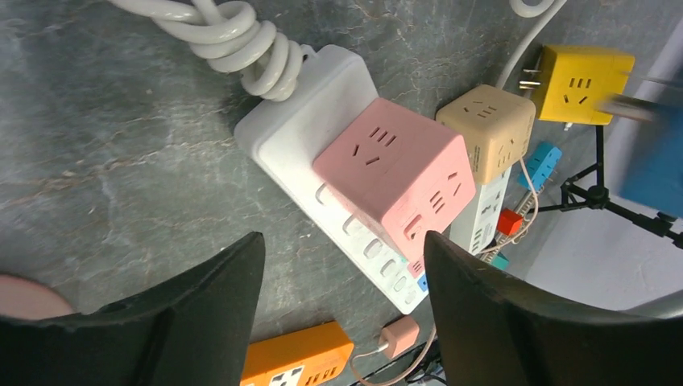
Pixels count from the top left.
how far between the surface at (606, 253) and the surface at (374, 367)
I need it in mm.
533 millimeters

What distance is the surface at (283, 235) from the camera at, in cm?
25.5 centimeters

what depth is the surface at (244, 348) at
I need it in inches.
4.6 inches

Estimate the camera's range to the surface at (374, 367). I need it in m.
0.502 meters

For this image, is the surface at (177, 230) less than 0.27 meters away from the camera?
Yep

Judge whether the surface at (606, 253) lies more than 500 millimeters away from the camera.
Yep

